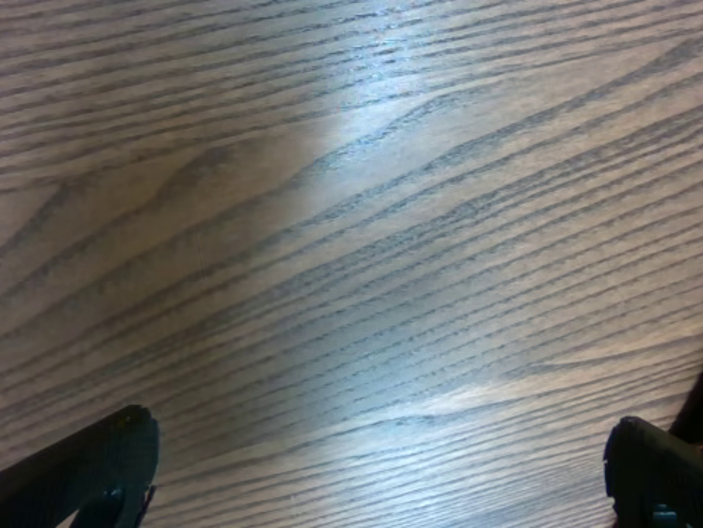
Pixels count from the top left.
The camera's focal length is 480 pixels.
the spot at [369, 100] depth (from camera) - 0.165m
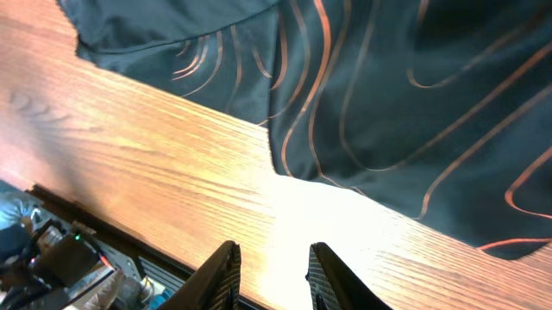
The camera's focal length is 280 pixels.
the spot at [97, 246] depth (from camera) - 0.426m
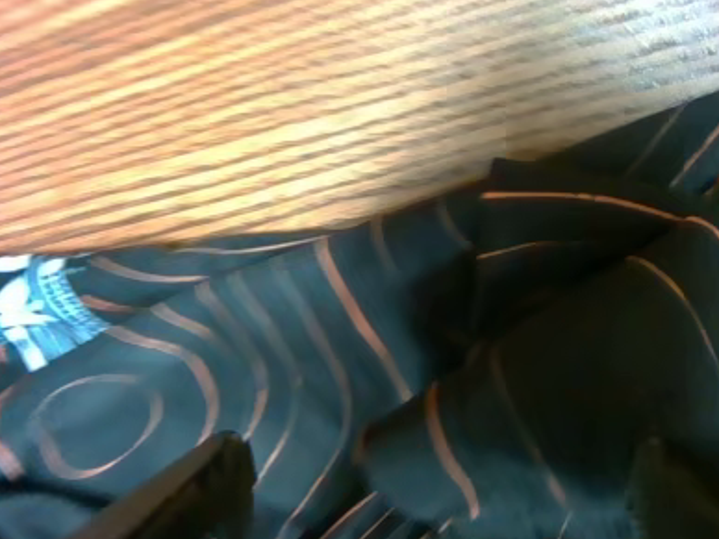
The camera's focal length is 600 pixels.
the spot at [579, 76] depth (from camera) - 0.116m
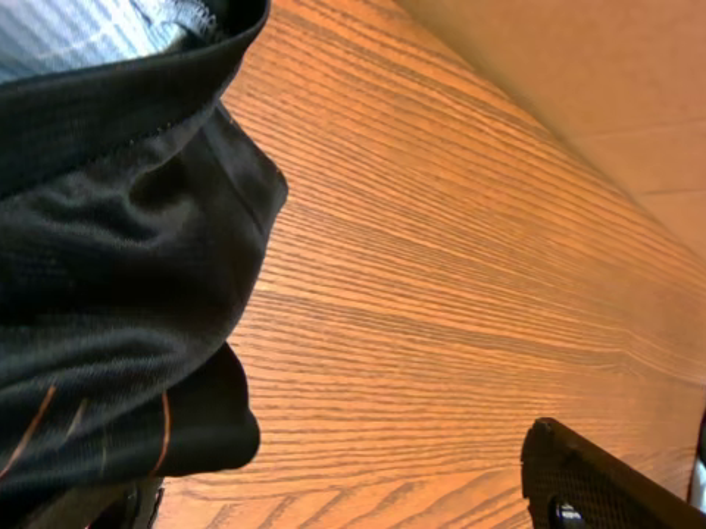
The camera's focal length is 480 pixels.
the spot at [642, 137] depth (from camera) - 0.356m
